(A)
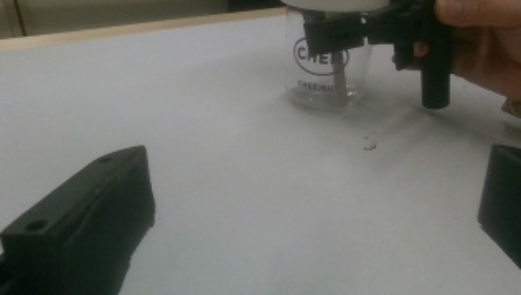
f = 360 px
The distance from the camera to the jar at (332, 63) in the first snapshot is 26.7 cm.
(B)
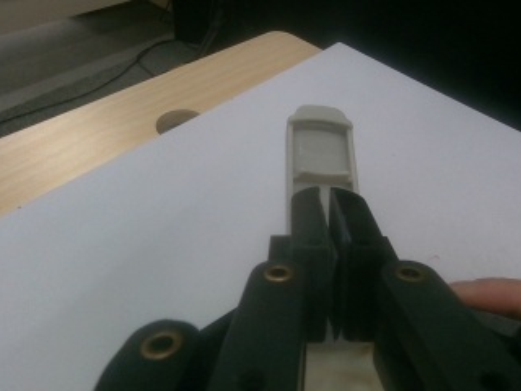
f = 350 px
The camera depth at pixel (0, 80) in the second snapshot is 150.3 cm.
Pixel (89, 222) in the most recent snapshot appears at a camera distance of 25.5 cm.
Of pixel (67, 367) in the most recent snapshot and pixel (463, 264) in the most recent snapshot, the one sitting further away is pixel (463, 264) in the most recent snapshot.
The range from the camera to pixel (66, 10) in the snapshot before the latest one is 142.6 cm.
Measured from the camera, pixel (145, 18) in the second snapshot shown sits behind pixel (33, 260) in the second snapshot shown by 172.7 cm.
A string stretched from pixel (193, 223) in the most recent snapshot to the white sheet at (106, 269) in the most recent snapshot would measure 6.2 cm.
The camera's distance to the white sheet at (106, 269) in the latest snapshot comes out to 23.3 cm.
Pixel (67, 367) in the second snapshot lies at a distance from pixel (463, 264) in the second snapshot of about 26.5 cm.
